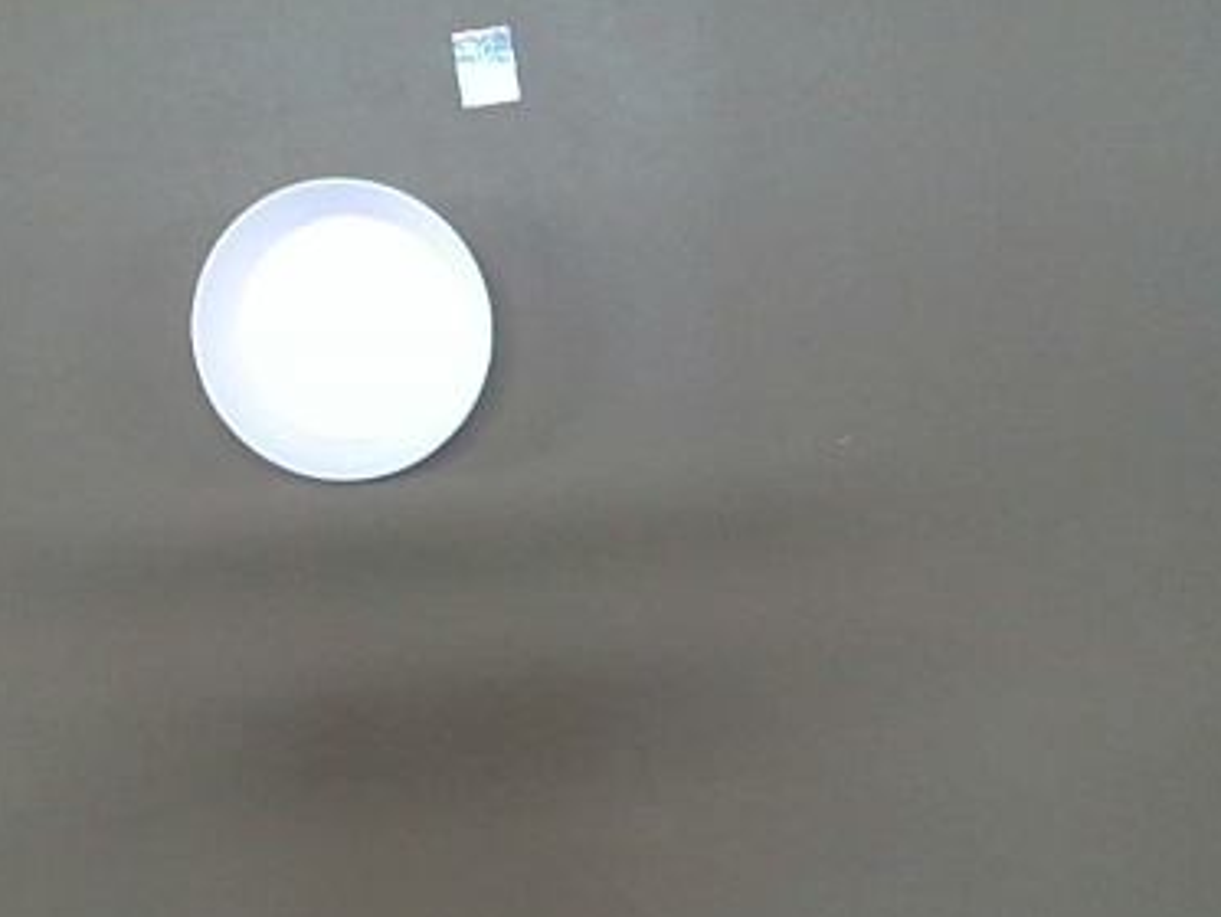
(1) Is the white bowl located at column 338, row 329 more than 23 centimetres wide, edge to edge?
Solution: No
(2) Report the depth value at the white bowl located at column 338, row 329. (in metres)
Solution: 0.545 metres
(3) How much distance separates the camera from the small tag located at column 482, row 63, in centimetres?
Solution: 52.5 centimetres
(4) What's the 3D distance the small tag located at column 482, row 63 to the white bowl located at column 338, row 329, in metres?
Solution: 0.125 metres
